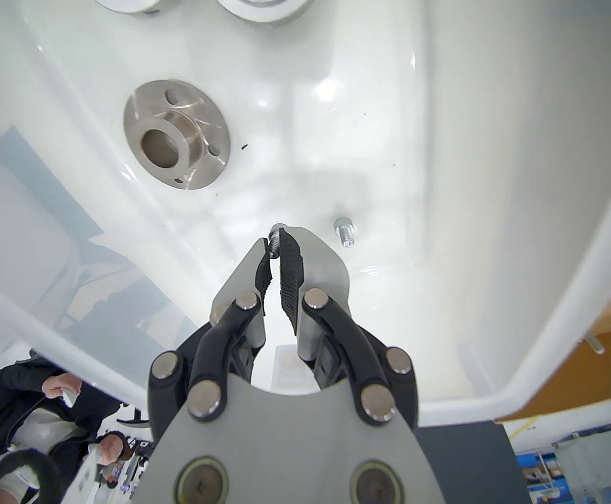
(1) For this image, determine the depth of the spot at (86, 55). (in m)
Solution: 0.105 meters
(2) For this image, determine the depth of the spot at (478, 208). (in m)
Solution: 0.139 meters
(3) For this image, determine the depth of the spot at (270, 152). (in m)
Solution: 0.129 meters
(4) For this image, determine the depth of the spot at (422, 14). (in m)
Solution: 0.087 meters
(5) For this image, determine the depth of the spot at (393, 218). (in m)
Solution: 0.148 meters
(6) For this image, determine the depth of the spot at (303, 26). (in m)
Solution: 0.093 meters
